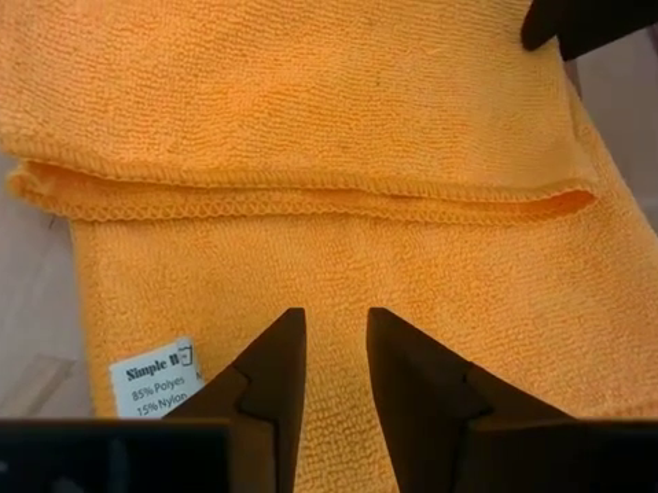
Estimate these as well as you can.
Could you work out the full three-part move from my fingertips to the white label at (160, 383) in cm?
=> Left by 4.7 cm; down by 1.8 cm; forward by 0.0 cm.
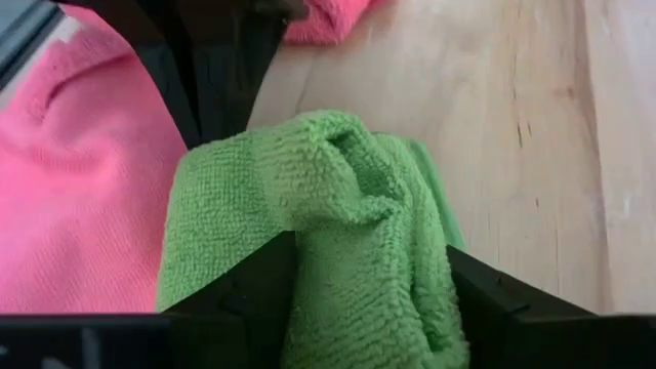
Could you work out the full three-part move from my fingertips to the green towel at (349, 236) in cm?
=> Left by 0.4 cm; up by 1.2 cm; back by 1.7 cm.
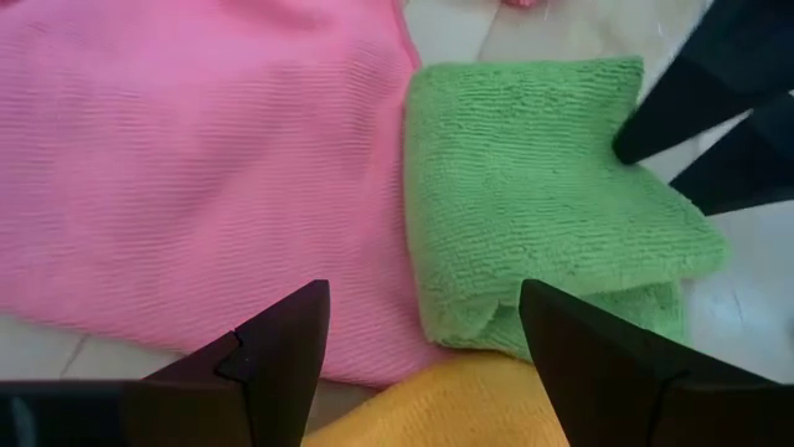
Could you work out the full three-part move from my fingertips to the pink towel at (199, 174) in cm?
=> Left by 7.7 cm; up by 2.4 cm; forward by 3.9 cm.
